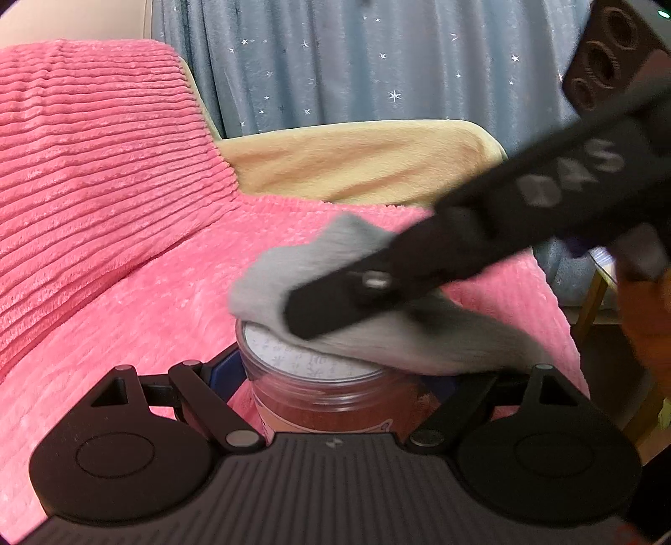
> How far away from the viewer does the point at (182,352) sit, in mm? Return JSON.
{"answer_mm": 232}
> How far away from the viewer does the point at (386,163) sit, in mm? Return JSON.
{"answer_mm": 523}
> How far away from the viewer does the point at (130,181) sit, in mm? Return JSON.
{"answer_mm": 369}
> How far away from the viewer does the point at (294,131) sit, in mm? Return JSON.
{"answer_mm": 536}
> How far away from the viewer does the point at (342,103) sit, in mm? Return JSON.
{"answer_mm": 662}
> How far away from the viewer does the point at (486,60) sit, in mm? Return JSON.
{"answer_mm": 530}
